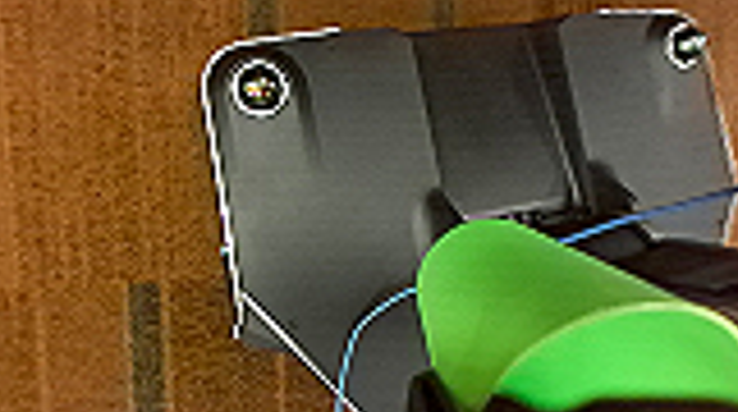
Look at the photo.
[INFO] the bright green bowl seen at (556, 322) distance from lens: 0.102 m
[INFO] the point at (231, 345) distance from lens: 0.690 m
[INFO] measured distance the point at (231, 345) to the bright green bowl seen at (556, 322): 0.681 m
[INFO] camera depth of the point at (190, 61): 0.665 m
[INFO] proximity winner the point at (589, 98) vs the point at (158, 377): the point at (589, 98)
